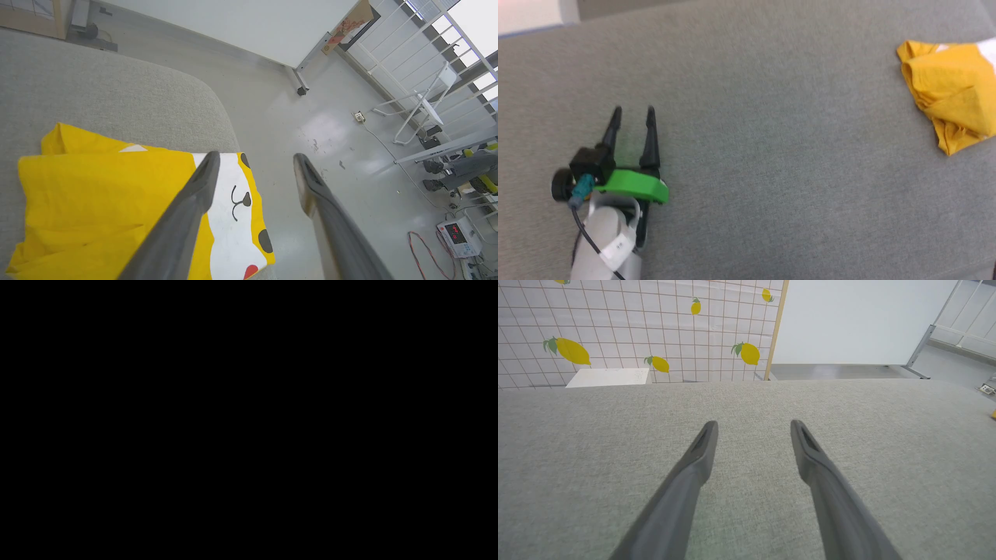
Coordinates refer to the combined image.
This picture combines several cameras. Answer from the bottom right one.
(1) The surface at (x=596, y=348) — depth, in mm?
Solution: Approx. 599 mm
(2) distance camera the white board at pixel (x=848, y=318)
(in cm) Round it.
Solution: Approx. 97 cm
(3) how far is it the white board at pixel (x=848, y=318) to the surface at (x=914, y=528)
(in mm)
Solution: Approx. 1103 mm
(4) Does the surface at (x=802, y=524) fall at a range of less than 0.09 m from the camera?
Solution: No
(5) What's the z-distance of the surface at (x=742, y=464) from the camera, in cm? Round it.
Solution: Approx. 15 cm
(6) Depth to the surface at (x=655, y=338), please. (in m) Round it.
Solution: Approx. 0.63 m
